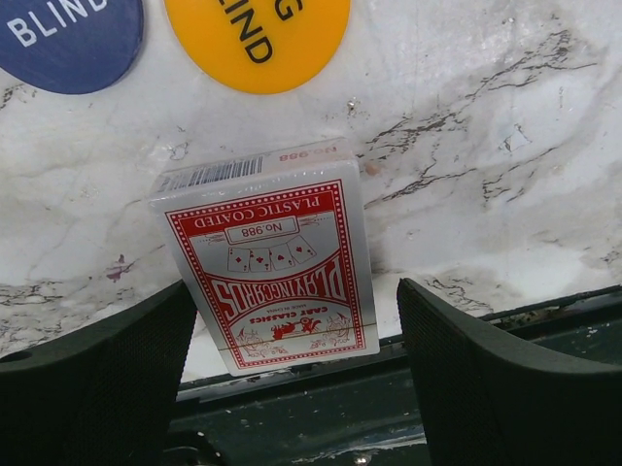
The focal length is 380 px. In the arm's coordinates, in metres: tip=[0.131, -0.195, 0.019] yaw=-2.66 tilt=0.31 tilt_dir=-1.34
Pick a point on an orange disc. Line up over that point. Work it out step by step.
Orange disc: at (258, 46)
Where the gripper would land: (296, 285)
Error right in the image ≈ -0.009 m
Error up in the image ≈ 0.084 m
Image right, in the arm's axes = (cos(yaw), sin(yaw)) = (cos(-2.66), sin(-2.66)) = (-0.886, -0.463)
Image up, in the arm's axes = (-sin(yaw), cos(yaw)) = (0.463, -0.886)
Move = error right * image right + error up * image up = -0.009 * (-0.886, -0.463) + 0.084 * (0.463, -0.886) = (0.047, -0.070) m
Target = tip + move = (0.131, -0.195) + (0.047, -0.070) = (0.178, -0.265) m
Distance to move = sqrt(0.047^2 + (-0.070)^2) = 0.084 m
Lined up to begin with (within 0.02 m)? 0.084 >= 0.02, so no
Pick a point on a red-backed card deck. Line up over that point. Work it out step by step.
Red-backed card deck: at (264, 230)
Where the gripper would land: (296, 285)
Error right in the image ≈ -0.010 m
Error up in the image ≈ 0.033 m
Image right, in the arm's axes = (cos(yaw), sin(yaw)) = (cos(-2.66), sin(-2.66)) = (-0.886, -0.463)
Image up, in the arm's axes = (-sin(yaw), cos(yaw)) = (0.463, -0.886)
Move = error right * image right + error up * image up = -0.010 * (-0.886, -0.463) + 0.033 * (0.463, -0.886) = (0.024, -0.025) m
Target = tip + move = (0.131, -0.195) + (0.024, -0.025) = (0.155, -0.220) m
Distance to move = sqrt(0.024^2 + (-0.025)^2) = 0.035 m
Lined up to begin with (within 0.02 m)? 0.035 >= 0.02, so no
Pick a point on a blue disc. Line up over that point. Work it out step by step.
Blue disc: at (61, 46)
Where the gripper would land: (296, 285)
Error right in the image ≈ -0.062 m
Error up in the image ≈ 0.084 m
Image right, in the arm's axes = (cos(yaw), sin(yaw)) = (cos(-2.66), sin(-2.66)) = (-0.886, -0.463)
Image up, in the arm's axes = (-sin(yaw), cos(yaw)) = (0.463, -0.886)
Move = error right * image right + error up * image up = -0.062 * (-0.886, -0.463) + 0.084 * (0.463, -0.886) = (0.094, -0.046) m
Target = tip + move = (0.131, -0.195) + (0.094, -0.046) = (0.225, -0.241) m
Distance to move = sqrt(0.094^2 + (-0.046)^2) = 0.105 m
Lined up to begin with (within 0.02 m)? 0.105 >= 0.02, so no
